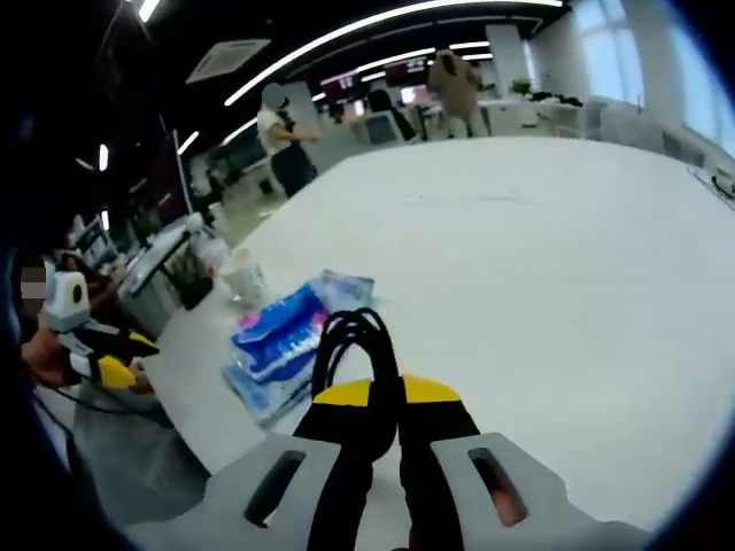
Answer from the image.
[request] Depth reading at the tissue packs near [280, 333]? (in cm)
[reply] 26.2
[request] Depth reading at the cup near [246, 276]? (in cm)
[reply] 32.9
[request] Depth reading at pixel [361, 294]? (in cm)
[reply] 28.9
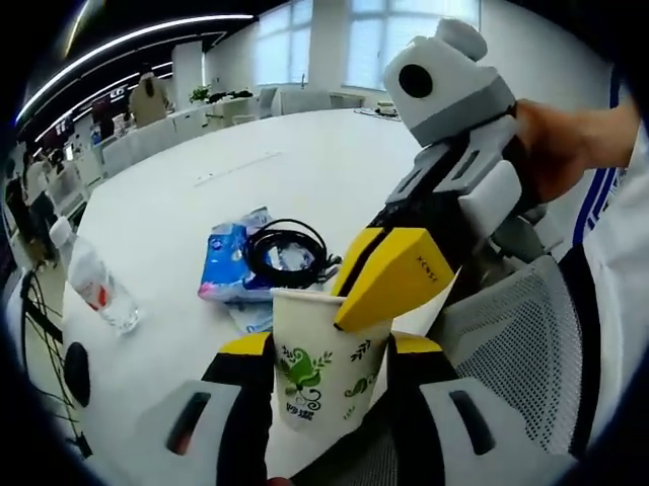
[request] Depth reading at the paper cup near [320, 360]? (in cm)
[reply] 8.5
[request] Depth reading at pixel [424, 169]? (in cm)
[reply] 11.3
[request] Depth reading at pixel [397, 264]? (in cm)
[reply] 7.1
